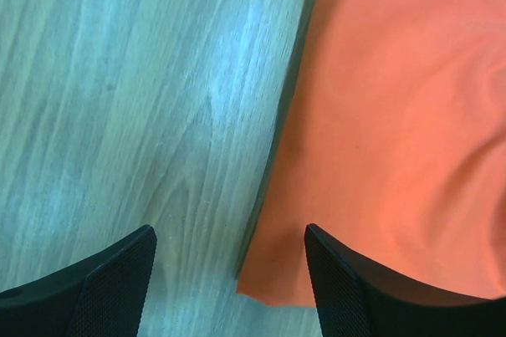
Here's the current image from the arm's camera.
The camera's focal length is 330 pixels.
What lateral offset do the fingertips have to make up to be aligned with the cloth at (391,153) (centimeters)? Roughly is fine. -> 8 centimeters right
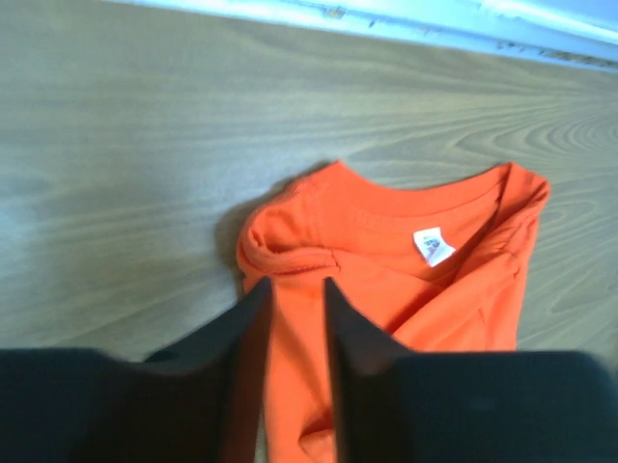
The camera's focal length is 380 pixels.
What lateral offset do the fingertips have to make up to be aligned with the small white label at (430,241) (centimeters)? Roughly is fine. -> 9 centimeters right
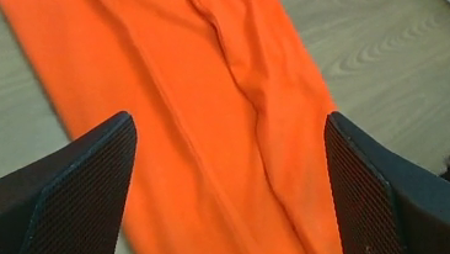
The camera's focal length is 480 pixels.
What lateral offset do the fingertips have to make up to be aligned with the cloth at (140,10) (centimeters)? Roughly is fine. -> 8 centimeters left
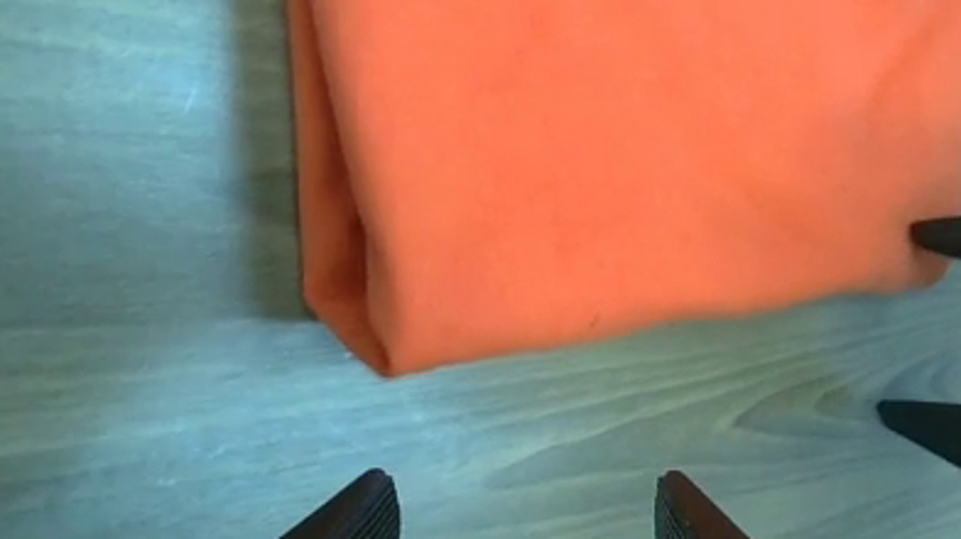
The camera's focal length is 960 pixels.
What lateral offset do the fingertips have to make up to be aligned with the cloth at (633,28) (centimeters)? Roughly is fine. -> 2 centimeters right
